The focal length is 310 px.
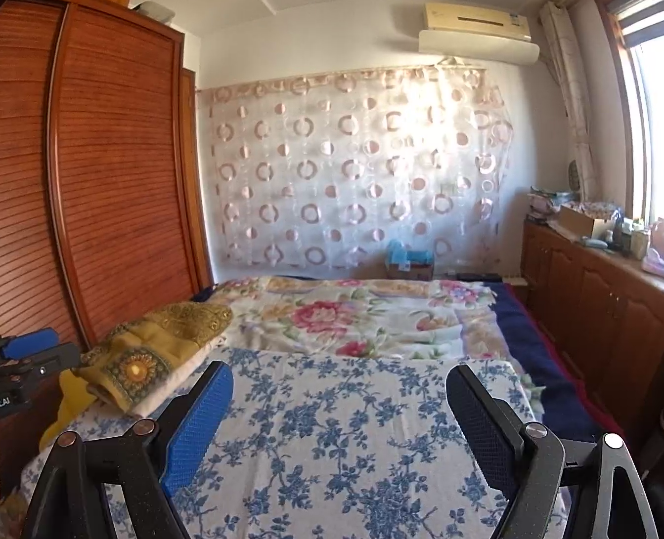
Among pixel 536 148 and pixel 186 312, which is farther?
pixel 536 148

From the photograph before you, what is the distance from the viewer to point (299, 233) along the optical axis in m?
2.19

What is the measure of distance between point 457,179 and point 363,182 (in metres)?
0.65

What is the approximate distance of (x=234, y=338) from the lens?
1.06 m

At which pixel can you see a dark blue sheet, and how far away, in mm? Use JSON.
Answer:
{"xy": [535, 350], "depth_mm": 818}

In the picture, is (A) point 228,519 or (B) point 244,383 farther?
(B) point 244,383

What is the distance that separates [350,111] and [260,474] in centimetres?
207.4

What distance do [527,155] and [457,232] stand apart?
79.7cm

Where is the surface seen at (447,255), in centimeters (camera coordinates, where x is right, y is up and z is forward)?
(80.6, 10.2, 203.2)

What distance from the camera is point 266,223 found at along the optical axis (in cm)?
220.7

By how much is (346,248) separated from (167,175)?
1.33 metres

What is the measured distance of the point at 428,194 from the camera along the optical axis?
1954 millimetres

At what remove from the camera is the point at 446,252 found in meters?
2.03

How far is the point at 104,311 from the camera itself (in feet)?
2.74

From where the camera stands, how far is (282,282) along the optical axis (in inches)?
61.18

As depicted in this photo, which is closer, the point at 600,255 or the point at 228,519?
the point at 228,519

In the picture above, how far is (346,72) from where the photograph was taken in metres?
1.79

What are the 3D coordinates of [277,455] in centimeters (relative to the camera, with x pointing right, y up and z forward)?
(-6.2, -20.8, 29.2)
